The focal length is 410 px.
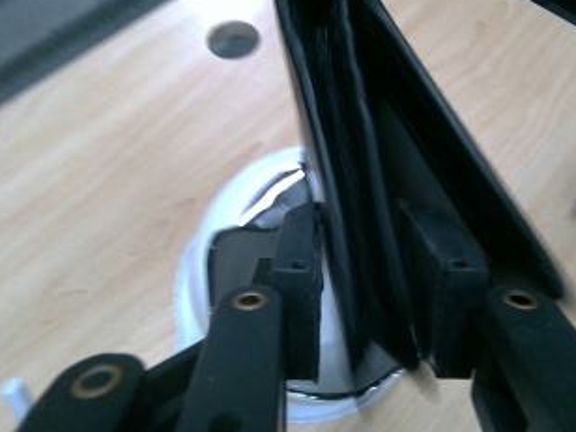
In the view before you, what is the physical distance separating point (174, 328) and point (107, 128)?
180 mm

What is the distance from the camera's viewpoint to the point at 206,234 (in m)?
0.190

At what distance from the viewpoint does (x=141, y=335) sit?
0.280 metres

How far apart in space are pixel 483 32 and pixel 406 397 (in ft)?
1.111

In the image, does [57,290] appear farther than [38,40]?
No

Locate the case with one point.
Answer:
(363, 158)

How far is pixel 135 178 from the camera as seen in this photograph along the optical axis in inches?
12.95

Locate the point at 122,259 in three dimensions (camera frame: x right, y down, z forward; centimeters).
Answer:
(-11.9, 3.1, 30.3)

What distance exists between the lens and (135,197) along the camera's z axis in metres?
0.322

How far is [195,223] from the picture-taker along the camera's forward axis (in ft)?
1.023

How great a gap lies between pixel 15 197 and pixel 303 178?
256 millimetres

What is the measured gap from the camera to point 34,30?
1.197 meters

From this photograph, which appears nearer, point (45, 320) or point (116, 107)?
point (45, 320)

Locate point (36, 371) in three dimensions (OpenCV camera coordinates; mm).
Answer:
(-162, 101, 275)

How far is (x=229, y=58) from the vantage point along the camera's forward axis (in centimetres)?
37.5

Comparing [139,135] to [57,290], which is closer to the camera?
[57,290]

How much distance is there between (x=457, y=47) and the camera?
371 millimetres

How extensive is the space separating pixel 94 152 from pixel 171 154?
0.062 metres
